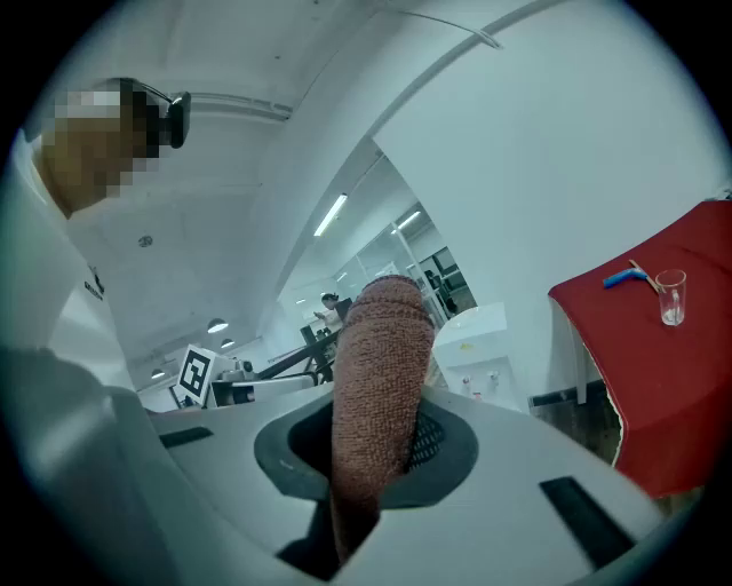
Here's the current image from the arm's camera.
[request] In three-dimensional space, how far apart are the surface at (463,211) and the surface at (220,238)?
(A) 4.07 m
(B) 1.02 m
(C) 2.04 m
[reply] A
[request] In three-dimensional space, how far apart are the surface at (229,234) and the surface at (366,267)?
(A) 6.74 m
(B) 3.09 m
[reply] B
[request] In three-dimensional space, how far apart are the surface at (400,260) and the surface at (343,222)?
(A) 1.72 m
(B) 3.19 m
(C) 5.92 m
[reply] A
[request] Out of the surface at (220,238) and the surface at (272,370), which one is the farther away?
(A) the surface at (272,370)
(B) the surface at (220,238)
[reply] B
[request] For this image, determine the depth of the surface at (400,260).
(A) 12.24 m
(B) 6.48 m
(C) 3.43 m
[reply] C
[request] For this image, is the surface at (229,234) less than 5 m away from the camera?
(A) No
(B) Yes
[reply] B
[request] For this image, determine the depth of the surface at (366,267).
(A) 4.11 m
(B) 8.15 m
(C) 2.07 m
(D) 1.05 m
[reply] A
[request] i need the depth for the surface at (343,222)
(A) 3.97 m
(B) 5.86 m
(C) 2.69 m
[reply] A
